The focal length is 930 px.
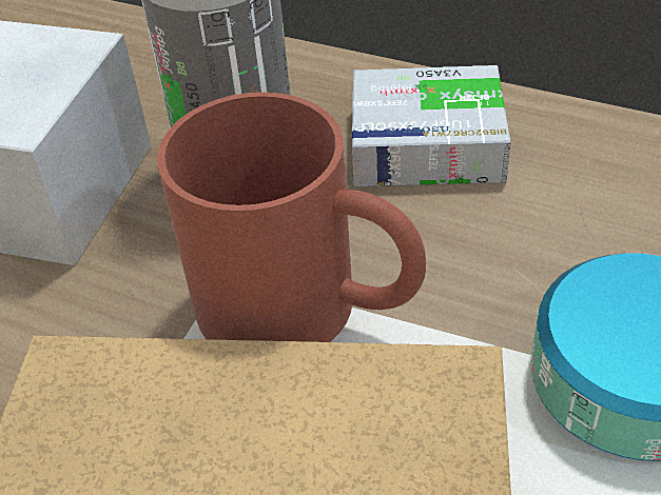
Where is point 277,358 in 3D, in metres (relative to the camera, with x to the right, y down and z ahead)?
(-0.021, 0.044, 0.364)

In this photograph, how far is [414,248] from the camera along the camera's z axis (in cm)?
35.8

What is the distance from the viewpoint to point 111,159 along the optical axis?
18.58 inches

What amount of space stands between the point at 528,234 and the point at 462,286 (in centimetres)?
4.8

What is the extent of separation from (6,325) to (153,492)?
0.14 meters

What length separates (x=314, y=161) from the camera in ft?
1.31

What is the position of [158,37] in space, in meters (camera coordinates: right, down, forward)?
(-0.077, -0.094, 0.419)

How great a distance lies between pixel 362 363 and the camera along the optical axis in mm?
360

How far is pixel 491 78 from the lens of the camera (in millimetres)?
495

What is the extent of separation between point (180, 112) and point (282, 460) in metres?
0.19

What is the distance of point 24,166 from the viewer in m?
0.41

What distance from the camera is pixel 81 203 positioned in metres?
0.45

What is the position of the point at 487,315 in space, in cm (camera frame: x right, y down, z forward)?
(7.0, 3.0, 41.5)

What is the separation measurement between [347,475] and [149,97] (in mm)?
302

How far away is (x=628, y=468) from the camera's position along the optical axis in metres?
0.35

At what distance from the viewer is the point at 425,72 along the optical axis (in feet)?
1.65
